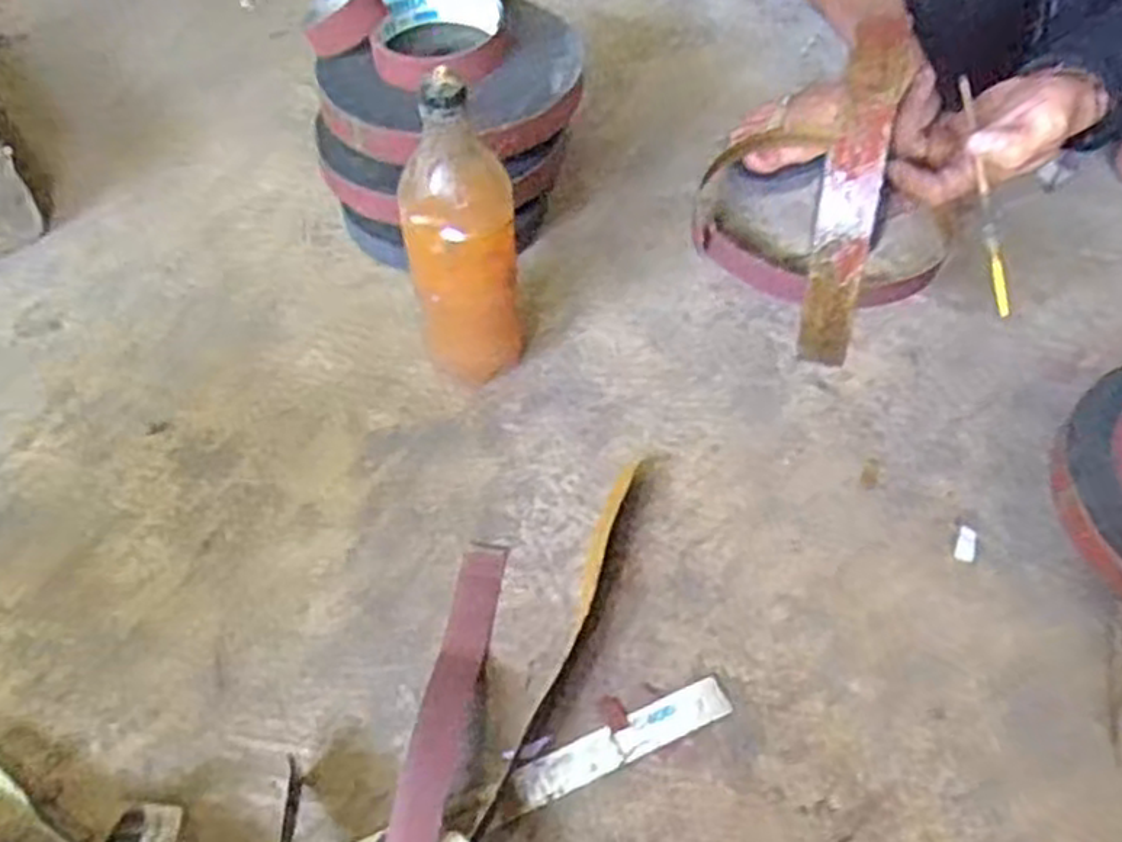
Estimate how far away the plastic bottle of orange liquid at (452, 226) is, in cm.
70.0
